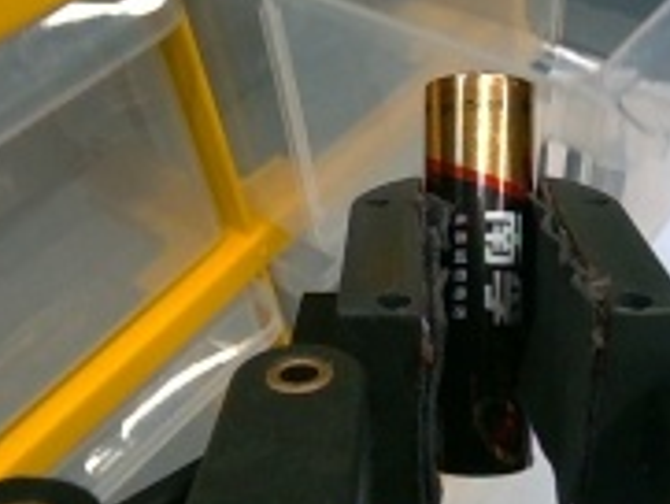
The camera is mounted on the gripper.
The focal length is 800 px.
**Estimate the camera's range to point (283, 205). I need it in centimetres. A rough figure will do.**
Close to 21 cm.

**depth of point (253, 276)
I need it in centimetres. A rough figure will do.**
Close to 22 cm.

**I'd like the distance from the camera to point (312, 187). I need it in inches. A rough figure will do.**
Around 7 in.

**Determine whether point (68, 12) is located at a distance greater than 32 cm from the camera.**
no

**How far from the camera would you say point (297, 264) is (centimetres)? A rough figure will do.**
It's 23 cm away.

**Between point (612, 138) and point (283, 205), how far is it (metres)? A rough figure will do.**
That's roughly 0.10 m.

